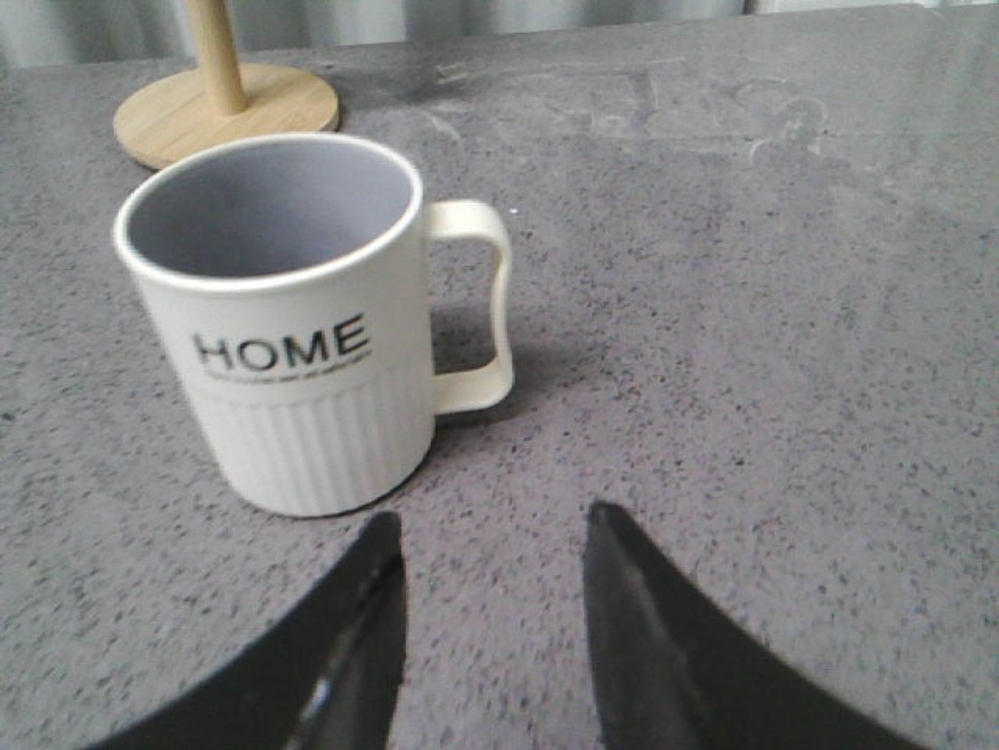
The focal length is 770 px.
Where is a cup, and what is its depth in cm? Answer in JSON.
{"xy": [272, 250], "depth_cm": 26.1}
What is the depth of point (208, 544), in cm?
24.6
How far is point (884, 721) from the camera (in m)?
0.199
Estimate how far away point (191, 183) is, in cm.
23.2
